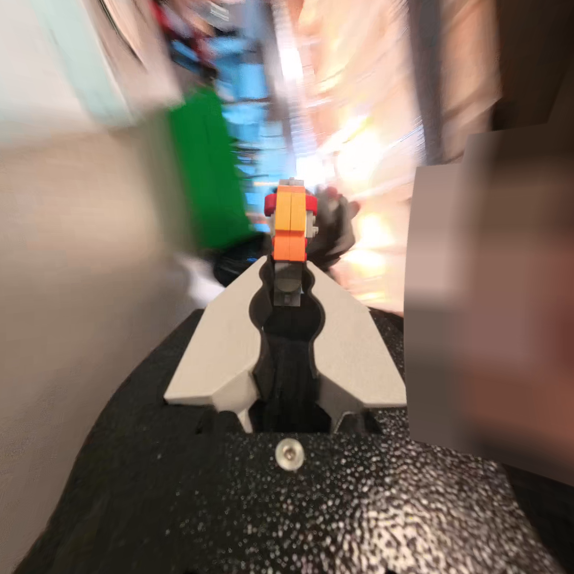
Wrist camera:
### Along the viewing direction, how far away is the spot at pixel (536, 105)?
1.746 meters

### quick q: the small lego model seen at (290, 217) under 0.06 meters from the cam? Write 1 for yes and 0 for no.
0

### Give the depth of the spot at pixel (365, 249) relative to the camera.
4.420 meters

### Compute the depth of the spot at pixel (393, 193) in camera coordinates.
3.956 meters

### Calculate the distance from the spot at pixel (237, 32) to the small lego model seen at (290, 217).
6.079 meters

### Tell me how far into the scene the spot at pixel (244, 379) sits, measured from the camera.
0.069 meters

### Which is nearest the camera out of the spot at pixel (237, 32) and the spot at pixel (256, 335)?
the spot at pixel (256, 335)

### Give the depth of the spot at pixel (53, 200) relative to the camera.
0.130 meters

